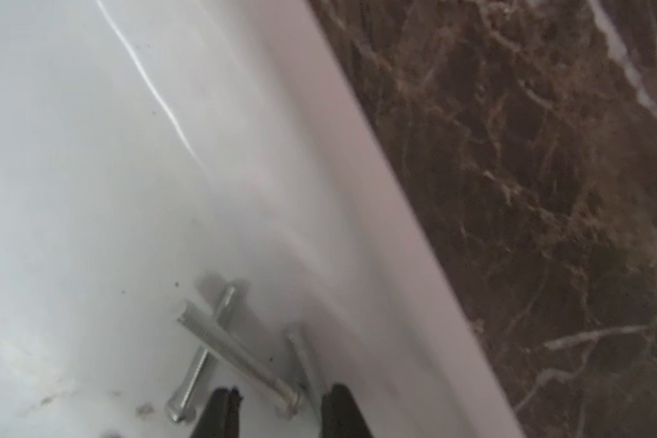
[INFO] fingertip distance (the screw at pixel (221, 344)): 2.3 cm.
